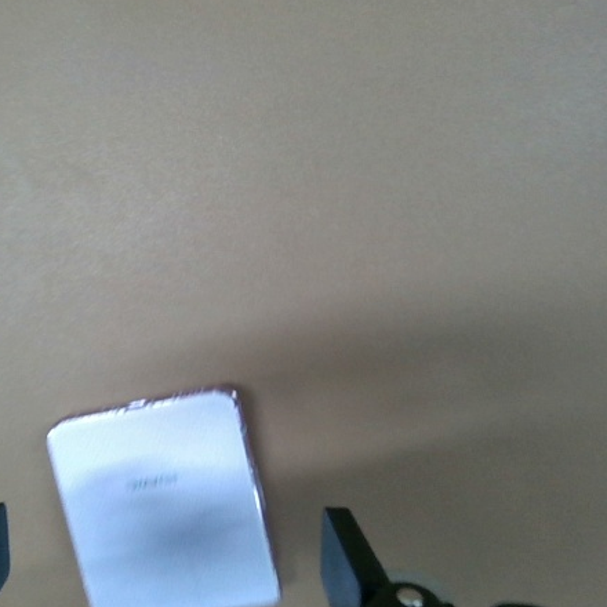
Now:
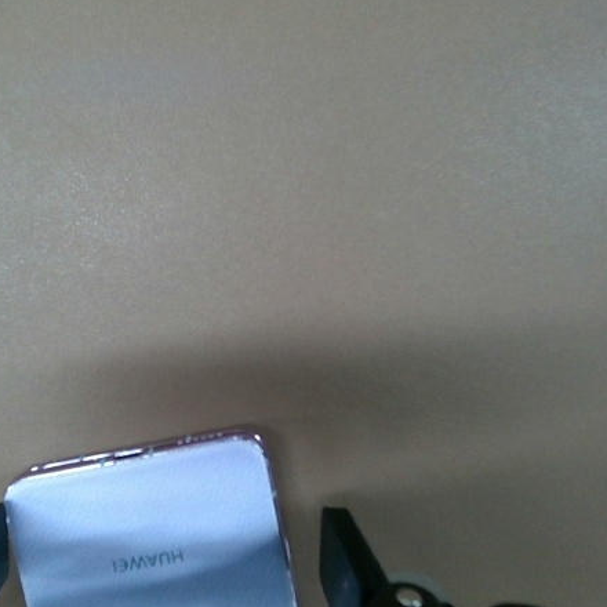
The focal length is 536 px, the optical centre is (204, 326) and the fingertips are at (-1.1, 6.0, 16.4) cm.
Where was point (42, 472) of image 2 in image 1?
[72, 420]
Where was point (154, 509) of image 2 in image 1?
[154, 445]
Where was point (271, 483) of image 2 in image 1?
[241, 425]
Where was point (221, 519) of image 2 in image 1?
[203, 452]
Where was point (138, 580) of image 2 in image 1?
[148, 498]
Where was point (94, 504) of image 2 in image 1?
[111, 441]
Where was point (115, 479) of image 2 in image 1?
[125, 423]
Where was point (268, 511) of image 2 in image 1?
[238, 446]
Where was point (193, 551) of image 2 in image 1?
[184, 475]
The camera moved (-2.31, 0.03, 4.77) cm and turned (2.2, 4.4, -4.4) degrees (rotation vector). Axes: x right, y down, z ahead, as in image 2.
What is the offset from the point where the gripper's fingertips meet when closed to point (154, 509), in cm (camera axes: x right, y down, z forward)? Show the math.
In image 1: (154, 445)
Lens distortion: small
With the camera's turn undone = (154, 445) rotated by (-2.2, -4.4, 4.4) degrees = (101, 462)
Shift in x = 101 − 154 = -53 px
Pixels from centre = 101 − 204 = -103 px
Depth = (focal length × move right − pixels from centre × move ahead) ÷ shift = (536 × (-2.31) − (-103) × 4.77) ÷ (-53) = (-1238.16 − (-491.31)) ÷ (-53) = -746.85 ÷ (-53) = 14.1 cm
Right of the camera = (x − centre x) × depth ÷ focal length = (154 − 204) × 14.1 ÷ 536 = -1.3 cm
Down from the camera = (y − centre y) × depth ÷ focal length = (509 − 326) × 14.1 ÷ 536 = 4.8 cm
Offset = (right, down, depth) − fingertips = (-1.3, 4.8, 14.1) − (-1.1, 6.0, 16.4) = (-0.2, -1.2, -2.3) cm
Between the fingers? maybe
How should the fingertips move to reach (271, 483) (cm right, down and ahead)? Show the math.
In image 1: (241, 425)
Lens distortion: small
With the camera's turn undone = (241, 425) rotated by (-2.2, -4.4, 4.4) degrees = (191, 447)
Shift in x = 191 − 271 = -80 px
Pixels from centre = 191 − 204 = -13 px
Depth = (focal length × move right − pixels from centre × move ahead) ÷ shift = (536 × (-2.31) − (-13) × 4.77) ÷ (-80) = (-1238.16 − (-62.01)) ÷ (-80) = -1176.15 ÷ (-80) = 14.7 cm
Right of the camera = (x − centre x) × depth ÷ focal length = (271 − 204) × 14.7 ÷ 536 = 1.8 cm
Down from the camera = (y − centre y) × depth ÷ focal length = (483 − 326) × 14.7 ÷ 536 = 4.3 cm
Offset = (right, down, depth) − fingertips = (1.8, 4.3, 14.7) − (-1.1, 6.0, 16.4) = (2.9, -1.7, -1.7) cm
Between the fingers? maybe
